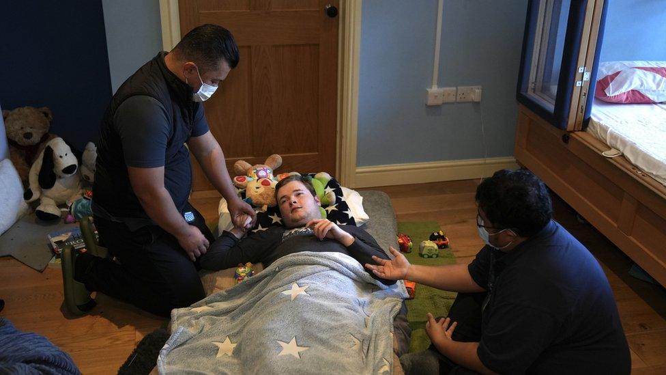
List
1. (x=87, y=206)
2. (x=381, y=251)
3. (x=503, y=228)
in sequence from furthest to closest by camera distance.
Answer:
(x=87, y=206), (x=381, y=251), (x=503, y=228)

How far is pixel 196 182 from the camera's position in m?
3.48

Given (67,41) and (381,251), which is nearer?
(381,251)

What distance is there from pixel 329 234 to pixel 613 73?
1.75 m

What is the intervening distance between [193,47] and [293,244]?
764 mm

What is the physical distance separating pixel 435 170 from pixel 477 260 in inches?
66.2

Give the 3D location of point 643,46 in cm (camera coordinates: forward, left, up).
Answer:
(331, -158, 72)

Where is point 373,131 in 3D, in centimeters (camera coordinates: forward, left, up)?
(352, -22, 30)

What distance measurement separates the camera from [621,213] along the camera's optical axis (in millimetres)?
2666

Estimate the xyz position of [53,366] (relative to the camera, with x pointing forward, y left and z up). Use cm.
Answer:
(168, 72, -46)

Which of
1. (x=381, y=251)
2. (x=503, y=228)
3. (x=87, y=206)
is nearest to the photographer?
(x=503, y=228)

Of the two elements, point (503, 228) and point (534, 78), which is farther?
point (534, 78)

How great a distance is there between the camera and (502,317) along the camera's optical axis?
1.70 meters

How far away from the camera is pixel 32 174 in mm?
3252

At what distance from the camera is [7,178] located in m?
3.09

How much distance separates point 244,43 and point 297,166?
2.39ft

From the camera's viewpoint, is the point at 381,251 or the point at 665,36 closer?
the point at 381,251

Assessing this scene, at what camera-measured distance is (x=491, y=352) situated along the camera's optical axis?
173 cm

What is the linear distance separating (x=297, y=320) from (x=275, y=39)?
174 centimetres

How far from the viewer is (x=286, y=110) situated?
3422 millimetres

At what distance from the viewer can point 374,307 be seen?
7.13ft

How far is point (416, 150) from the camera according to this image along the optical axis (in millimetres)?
3629

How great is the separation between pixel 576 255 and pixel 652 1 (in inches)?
82.4
